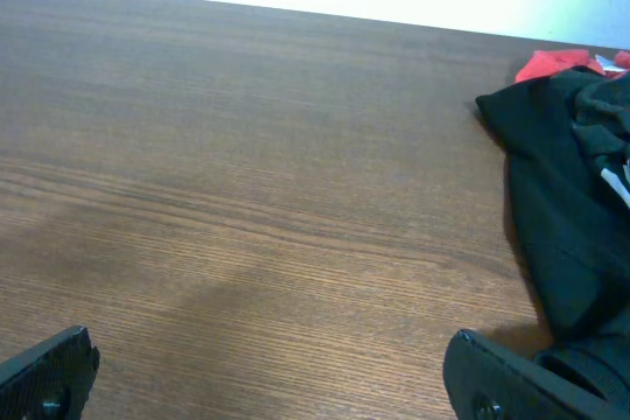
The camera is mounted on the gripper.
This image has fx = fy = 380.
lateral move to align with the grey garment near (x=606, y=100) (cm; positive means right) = +30
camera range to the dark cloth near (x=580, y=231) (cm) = 27
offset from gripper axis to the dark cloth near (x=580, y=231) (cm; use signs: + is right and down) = (+22, +5)
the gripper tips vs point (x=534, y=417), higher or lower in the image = higher
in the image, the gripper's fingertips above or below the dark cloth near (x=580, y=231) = below
